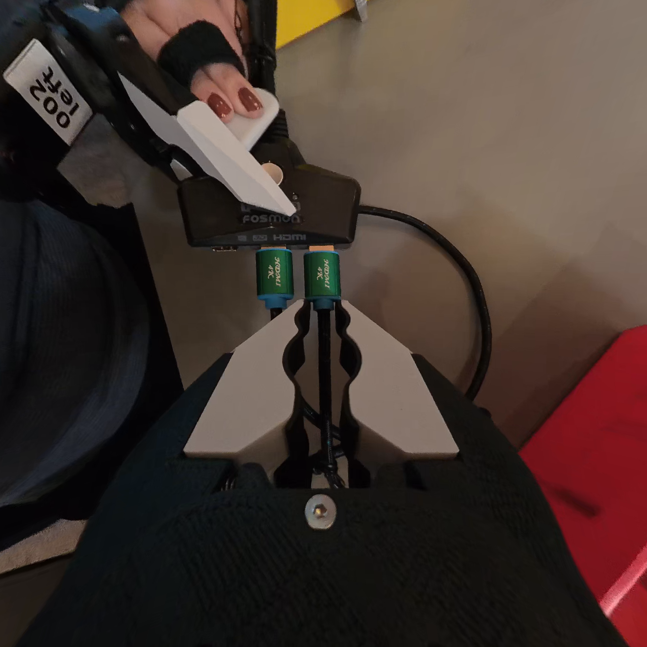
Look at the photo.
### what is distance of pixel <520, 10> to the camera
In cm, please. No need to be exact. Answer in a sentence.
Pixel <520, 10> has a depth from the camera of 25 cm.

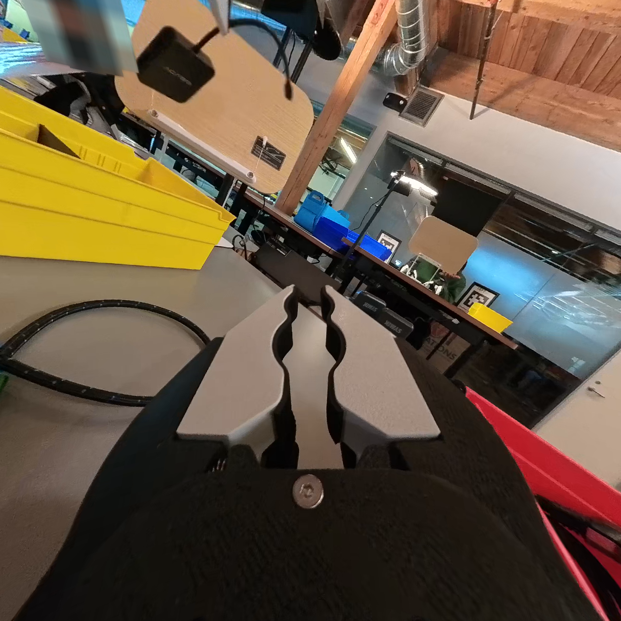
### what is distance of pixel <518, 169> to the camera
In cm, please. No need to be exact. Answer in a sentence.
Pixel <518, 169> has a depth from the camera of 311 cm.

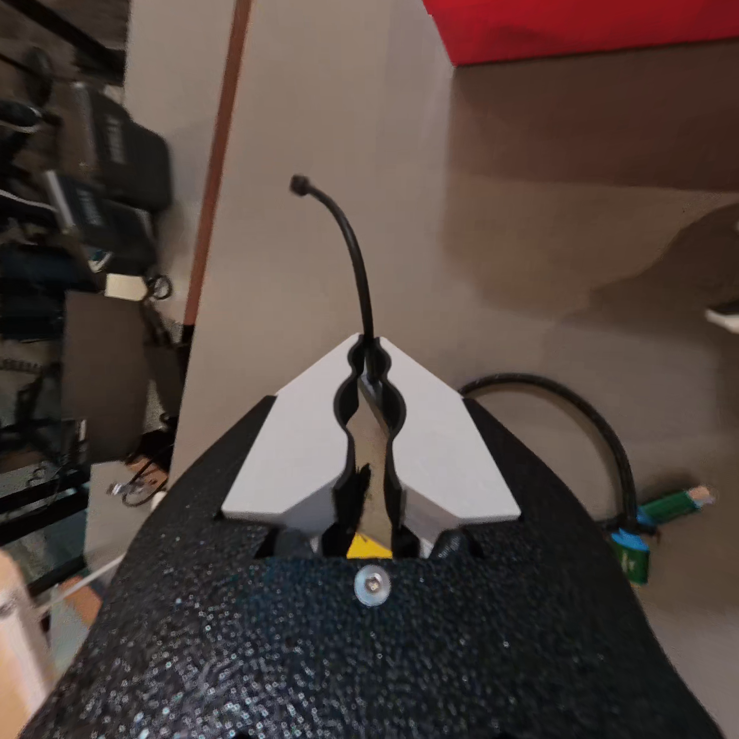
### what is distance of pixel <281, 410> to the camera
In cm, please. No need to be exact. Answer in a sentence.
Pixel <281, 410> has a depth from the camera of 9 cm.

